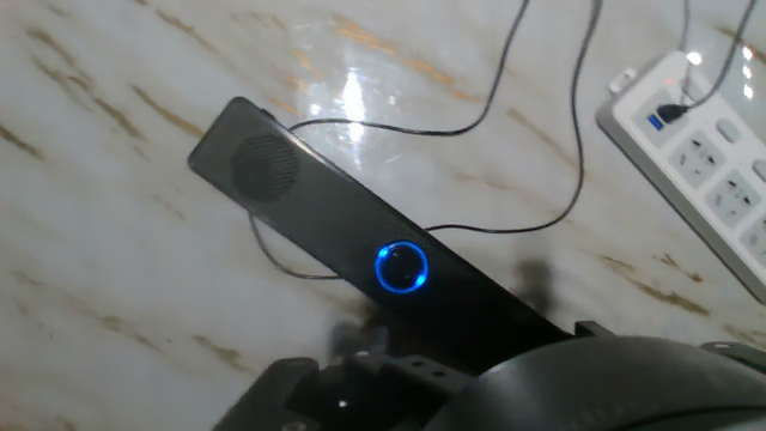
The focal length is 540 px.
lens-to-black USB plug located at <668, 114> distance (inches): 15.6
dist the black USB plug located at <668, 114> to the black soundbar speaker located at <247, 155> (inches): 11.9
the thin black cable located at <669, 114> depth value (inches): 15.6
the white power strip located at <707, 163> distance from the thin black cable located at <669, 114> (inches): 1.8
